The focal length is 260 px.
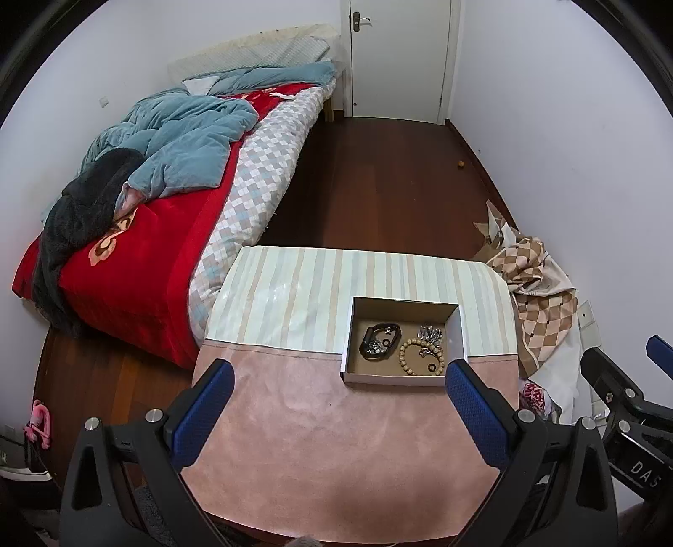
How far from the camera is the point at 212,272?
49.8 cm

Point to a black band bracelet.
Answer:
(381, 340)

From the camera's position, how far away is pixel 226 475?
0.305 m

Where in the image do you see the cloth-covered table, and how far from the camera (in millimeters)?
(320, 421), 362 millimeters

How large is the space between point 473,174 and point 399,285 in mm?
1506

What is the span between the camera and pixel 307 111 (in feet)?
3.409

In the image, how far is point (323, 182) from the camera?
1423mm

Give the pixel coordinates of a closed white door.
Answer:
(400, 55)

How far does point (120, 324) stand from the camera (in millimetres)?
529

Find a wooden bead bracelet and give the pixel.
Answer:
(421, 358)

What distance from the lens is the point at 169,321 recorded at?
1.532ft

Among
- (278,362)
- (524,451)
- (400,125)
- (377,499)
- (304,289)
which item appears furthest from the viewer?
(400,125)

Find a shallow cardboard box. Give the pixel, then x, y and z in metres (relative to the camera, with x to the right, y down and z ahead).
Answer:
(459, 333), at (0.189, 0.073, 0.366)

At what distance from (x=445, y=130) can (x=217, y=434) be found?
2.568 metres

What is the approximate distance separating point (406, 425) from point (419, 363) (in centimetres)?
10.8

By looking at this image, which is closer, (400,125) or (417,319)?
(417,319)

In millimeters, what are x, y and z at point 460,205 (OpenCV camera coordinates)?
(696, -458, 1306)

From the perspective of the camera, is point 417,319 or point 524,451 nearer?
point 524,451

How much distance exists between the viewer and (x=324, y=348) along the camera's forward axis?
43.0 centimetres

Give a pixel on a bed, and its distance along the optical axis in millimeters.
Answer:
[168, 219], 549 millimeters

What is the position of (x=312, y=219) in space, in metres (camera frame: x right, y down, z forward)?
(-0.130, -0.331, 1.254)

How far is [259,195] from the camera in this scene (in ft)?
2.144

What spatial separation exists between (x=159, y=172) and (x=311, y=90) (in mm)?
1081
